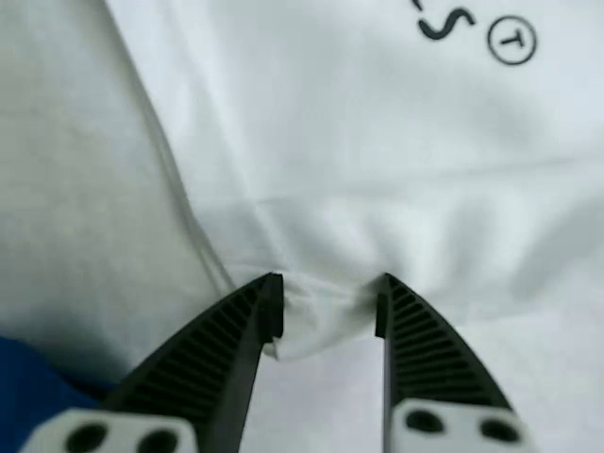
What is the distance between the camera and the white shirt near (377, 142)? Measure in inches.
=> 4.6 inches.
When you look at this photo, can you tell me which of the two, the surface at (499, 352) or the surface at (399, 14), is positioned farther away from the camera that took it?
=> Looks like the surface at (499, 352).
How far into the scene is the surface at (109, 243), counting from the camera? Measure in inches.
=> Maybe 4.8 inches.
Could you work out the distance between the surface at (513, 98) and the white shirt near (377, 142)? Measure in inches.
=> Best guess: 1.5 inches.
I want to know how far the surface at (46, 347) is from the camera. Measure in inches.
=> I'd say 5.3 inches.
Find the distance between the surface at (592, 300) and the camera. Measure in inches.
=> It's about 4.9 inches away.
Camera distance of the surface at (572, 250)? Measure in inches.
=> Maybe 4.8 inches.
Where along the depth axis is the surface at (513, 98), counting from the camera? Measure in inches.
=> I'd estimate 4.5 inches.
